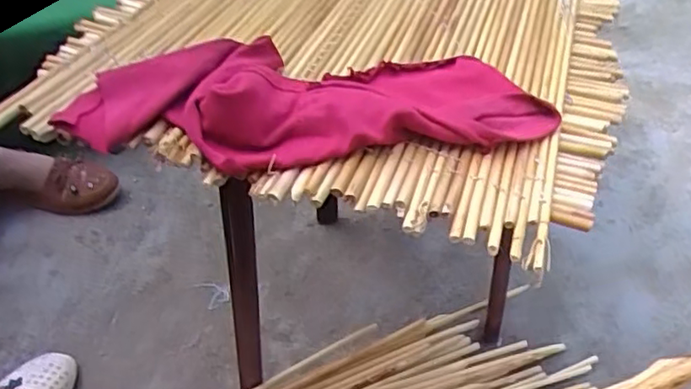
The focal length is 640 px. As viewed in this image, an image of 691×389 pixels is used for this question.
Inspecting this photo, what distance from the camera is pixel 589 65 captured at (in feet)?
1.83

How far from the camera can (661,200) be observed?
111.4 centimetres

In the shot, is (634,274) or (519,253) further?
(634,274)

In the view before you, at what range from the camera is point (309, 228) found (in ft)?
3.39

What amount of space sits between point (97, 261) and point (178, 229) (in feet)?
0.44

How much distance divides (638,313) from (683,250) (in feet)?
0.57

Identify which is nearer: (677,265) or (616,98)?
(616,98)

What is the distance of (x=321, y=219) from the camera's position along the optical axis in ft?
3.44

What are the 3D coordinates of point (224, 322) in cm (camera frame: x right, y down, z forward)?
(-17.1, 18.1, 91.4)

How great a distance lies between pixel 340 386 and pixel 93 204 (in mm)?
542

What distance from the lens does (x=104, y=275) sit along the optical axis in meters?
0.96

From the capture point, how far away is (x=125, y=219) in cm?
108.0

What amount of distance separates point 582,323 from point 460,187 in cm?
60.8

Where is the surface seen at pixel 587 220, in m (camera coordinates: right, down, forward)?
(0.154, 0.016, 0.410)

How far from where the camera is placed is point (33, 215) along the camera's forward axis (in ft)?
3.51

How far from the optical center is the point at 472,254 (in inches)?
39.90

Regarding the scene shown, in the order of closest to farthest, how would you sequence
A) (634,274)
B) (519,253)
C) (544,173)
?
(519,253) → (544,173) → (634,274)

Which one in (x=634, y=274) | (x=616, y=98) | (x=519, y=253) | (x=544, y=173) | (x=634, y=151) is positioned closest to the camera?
(x=519, y=253)

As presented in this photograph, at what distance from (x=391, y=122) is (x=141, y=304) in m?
0.63

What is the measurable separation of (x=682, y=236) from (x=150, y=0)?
2.963 feet

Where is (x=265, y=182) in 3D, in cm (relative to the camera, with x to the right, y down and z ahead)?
(-5.2, -0.8, 41.3)

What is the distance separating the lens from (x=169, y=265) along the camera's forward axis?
989 millimetres

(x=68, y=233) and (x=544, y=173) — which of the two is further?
(x=68, y=233)
